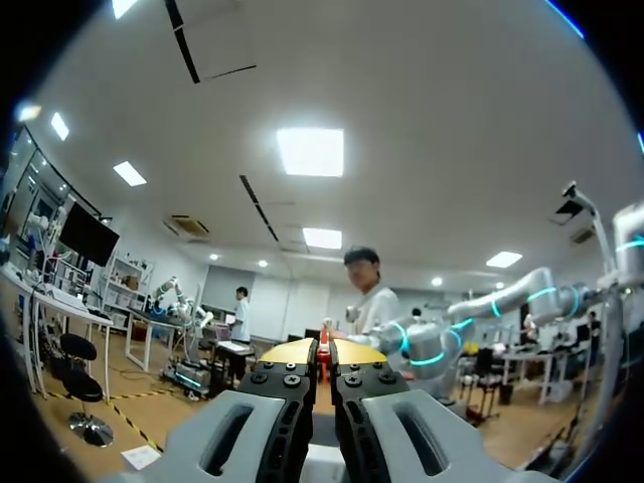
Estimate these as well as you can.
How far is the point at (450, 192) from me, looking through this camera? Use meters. approx. 2.054 meters
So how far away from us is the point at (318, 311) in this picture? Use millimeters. approx. 5056 millimeters
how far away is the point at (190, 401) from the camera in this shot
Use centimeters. approx. 151.1 centimeters
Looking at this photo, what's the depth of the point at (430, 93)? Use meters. approx. 1.097 meters
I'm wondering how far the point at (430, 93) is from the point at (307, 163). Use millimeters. approx. 1312 millimeters
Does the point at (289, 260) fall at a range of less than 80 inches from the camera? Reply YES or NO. NO
